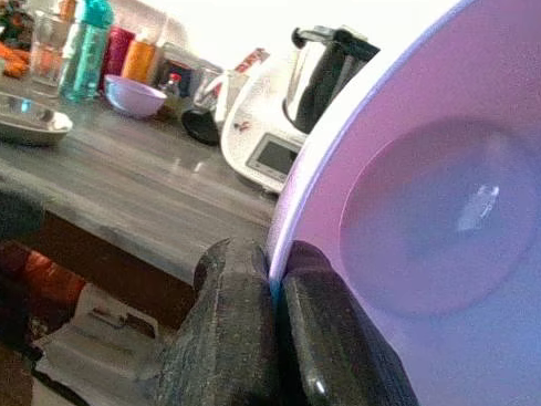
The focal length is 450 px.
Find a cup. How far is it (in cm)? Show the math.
Position in the image: (51, 31)
Edge pixels: (40, 93), (53, 15)
Apparent span = √((53 - 40)² + (93 - 15)²) = 79 px
Real span ≈ 13.8 cm
Distance from the camera = focal length · real span / apparent span = 450 · 13.8 / 79 = 78.6 cm
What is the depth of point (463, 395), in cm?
14.2
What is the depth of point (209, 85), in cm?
103.5
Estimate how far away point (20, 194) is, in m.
0.157
